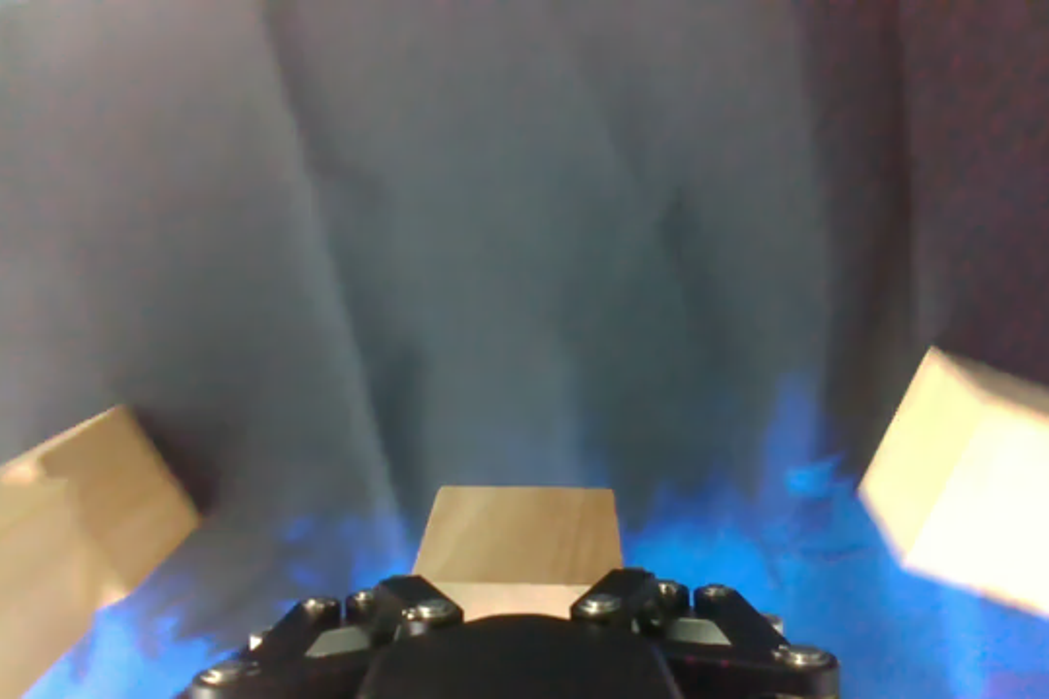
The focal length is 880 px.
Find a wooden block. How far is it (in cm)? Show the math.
Pixel: (135, 507)
Opposite edges: (60, 436), (161, 564)
Size in pixels = sqrt((161 - 60)^2 + (564 - 436)^2) = 163 px
Physical size: about 6.1 cm
Depth = focal length * physical size / size in pixels = 880 * 6.1 / 163 = 32.9 cm
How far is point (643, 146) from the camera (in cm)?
30.8
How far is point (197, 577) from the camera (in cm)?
37.5
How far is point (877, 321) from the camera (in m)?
0.318
